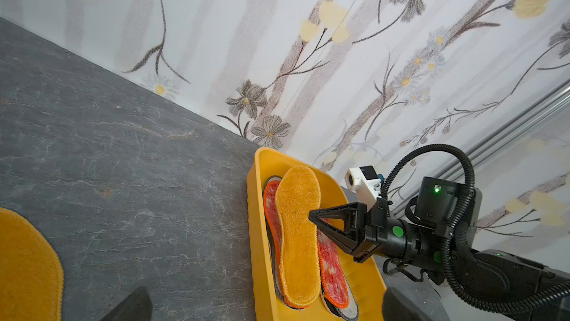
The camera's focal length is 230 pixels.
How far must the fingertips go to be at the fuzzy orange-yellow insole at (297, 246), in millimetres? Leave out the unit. 266
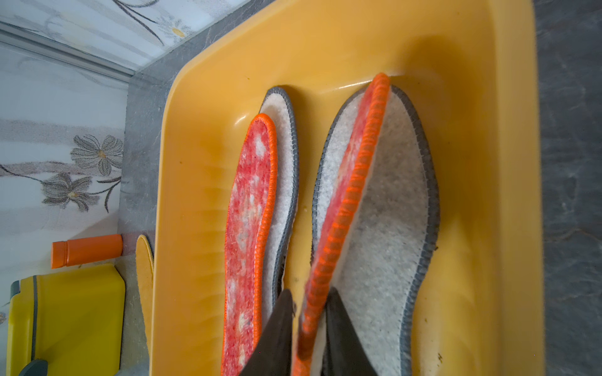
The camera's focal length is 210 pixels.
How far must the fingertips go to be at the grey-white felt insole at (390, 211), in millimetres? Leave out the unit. 68
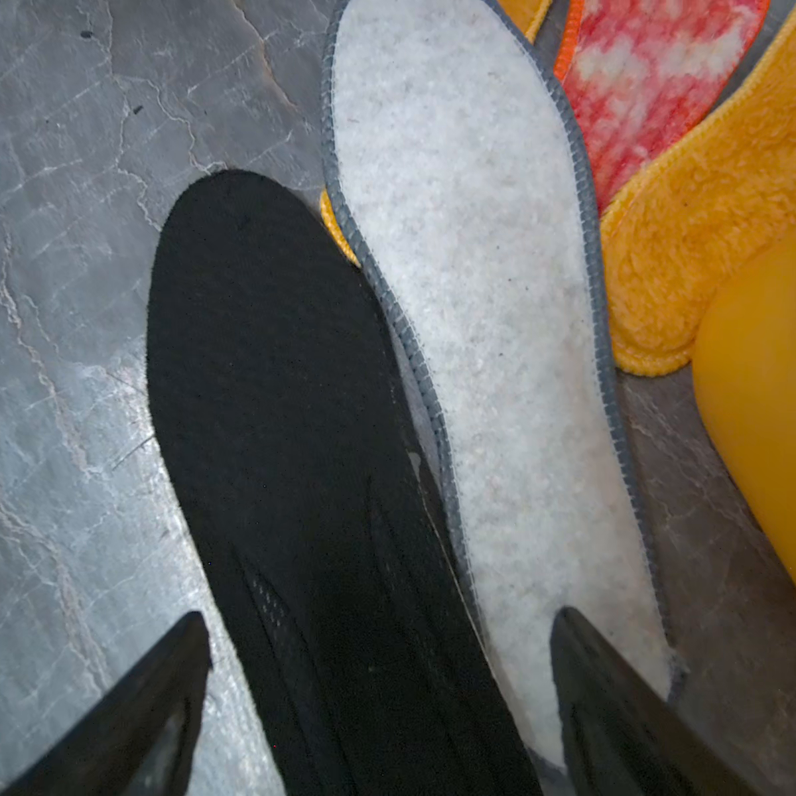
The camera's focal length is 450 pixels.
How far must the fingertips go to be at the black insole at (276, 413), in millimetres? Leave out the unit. 78
